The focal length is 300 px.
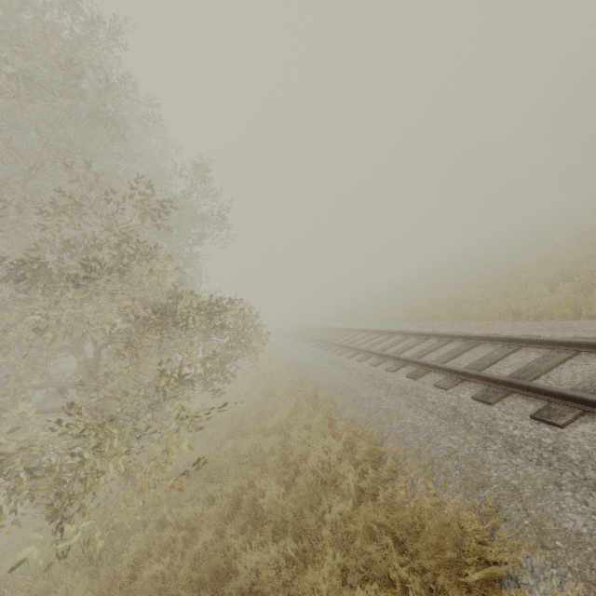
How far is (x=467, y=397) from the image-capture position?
210 inches

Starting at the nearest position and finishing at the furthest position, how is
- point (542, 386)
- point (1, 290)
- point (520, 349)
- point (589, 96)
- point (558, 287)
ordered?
point (542, 386) → point (1, 290) → point (520, 349) → point (558, 287) → point (589, 96)

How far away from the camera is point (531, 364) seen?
17.6ft

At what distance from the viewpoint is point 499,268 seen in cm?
1750

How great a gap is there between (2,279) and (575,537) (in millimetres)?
8814

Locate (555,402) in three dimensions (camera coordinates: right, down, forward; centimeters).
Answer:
(358, 146, 415)

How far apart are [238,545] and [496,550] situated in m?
3.73

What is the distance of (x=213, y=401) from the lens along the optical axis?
15.3m

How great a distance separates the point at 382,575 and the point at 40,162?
9.83 metres

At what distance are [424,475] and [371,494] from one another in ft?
3.29

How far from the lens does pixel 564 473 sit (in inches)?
130

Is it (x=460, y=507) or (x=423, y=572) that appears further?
(x=460, y=507)

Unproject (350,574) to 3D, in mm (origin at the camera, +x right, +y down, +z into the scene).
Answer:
(643, 3373, 3641)

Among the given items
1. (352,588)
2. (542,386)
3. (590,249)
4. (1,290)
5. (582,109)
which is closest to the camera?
(352,588)

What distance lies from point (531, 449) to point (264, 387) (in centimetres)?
1088

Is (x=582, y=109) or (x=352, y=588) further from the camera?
(x=582, y=109)

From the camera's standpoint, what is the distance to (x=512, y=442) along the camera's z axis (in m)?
4.00

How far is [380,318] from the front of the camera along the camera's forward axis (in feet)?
55.2

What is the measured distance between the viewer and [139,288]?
5.80 m

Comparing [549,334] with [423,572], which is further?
[549,334]
